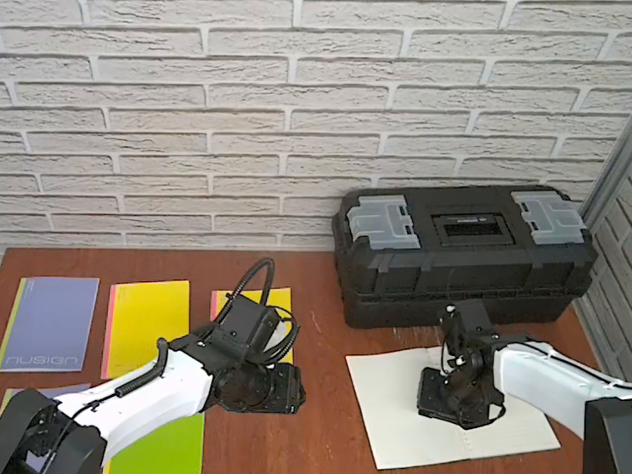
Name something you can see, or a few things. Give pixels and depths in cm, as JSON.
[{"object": "black plastic toolbox", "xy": [406, 255], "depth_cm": 99.5}]
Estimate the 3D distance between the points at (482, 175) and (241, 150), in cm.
44.6
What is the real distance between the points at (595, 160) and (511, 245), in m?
0.273
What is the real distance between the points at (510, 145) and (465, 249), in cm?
24.3
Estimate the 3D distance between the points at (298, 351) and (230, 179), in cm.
34.4
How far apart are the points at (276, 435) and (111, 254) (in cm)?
51.7
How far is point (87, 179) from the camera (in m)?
1.146
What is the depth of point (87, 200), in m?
1.178
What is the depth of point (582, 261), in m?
1.002
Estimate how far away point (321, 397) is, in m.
1.028
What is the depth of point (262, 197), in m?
1.183
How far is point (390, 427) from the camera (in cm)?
98.3
